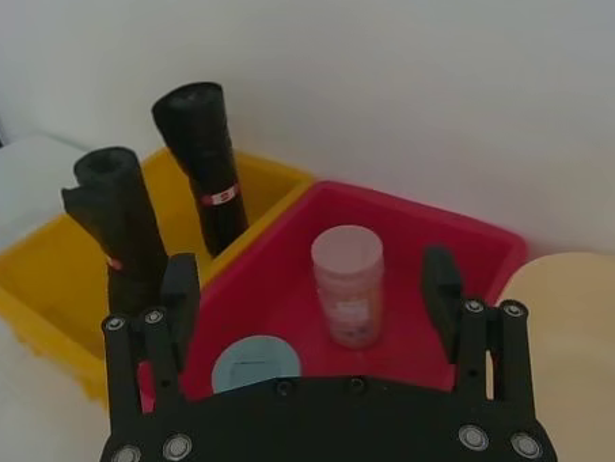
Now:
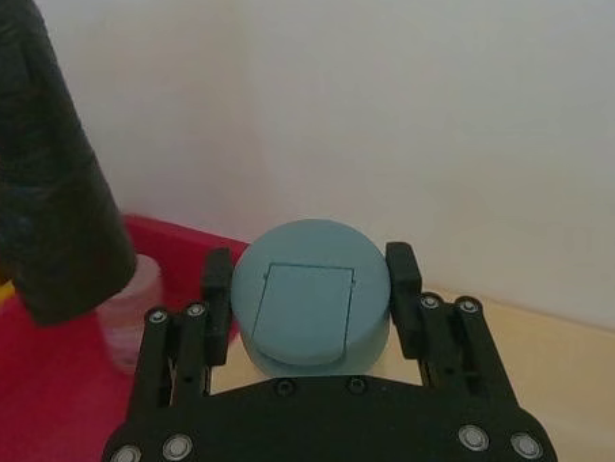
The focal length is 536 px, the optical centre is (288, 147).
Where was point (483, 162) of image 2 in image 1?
out of view
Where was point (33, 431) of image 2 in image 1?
hidden
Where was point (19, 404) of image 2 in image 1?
hidden
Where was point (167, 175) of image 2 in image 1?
[375, 141]
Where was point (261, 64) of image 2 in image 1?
[507, 17]
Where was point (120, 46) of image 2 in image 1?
[331, 3]
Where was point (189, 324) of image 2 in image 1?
on the gripper
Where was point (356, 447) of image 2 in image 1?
on the gripper
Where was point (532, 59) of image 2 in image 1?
out of view
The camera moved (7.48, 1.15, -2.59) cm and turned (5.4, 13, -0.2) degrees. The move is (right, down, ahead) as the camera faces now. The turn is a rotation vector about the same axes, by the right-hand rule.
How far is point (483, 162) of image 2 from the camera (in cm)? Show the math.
Same point in image 1: out of view, so can't triangulate
Depth: about 33.3 cm
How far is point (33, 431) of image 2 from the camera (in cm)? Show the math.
Same point in image 1: hidden, so can't triangulate
Depth: about 36.0 cm
